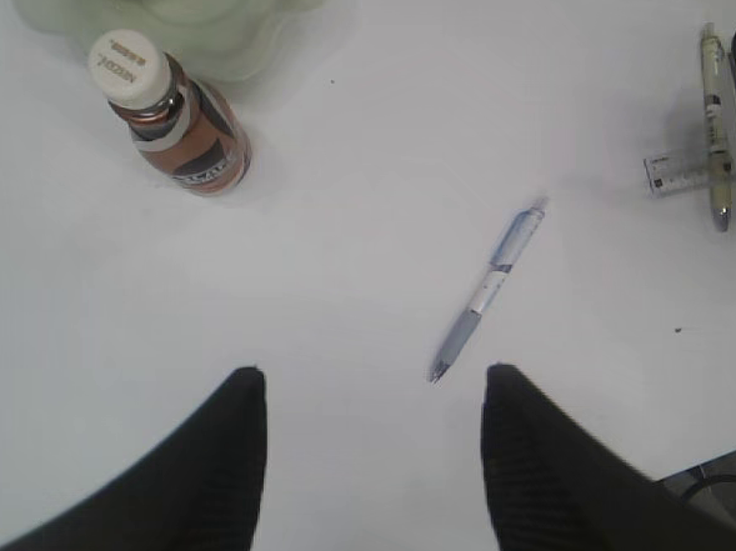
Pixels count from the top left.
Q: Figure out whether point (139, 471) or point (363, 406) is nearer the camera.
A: point (139, 471)
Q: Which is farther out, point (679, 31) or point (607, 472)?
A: point (679, 31)
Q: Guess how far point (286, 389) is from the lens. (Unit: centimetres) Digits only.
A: 41.9
